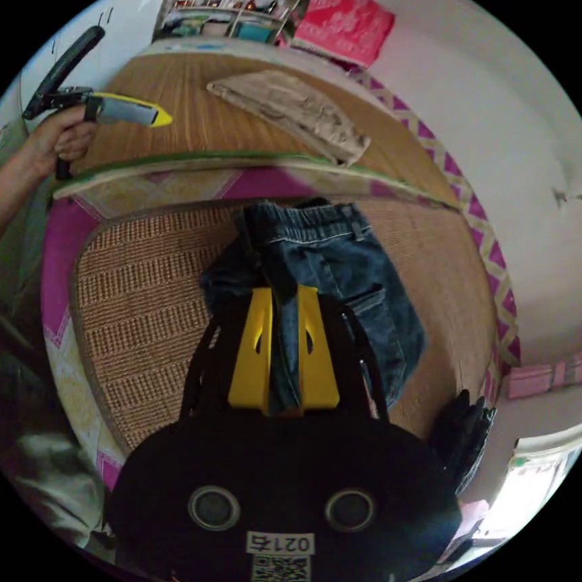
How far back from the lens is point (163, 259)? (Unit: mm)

256 mm.

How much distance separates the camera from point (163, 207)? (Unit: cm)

27.0 cm.

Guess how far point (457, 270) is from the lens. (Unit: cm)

73.7 cm.

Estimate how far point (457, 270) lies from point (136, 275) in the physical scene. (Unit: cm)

117.1 cm.

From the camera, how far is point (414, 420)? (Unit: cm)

38.2 cm.

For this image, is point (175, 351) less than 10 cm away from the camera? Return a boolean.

False

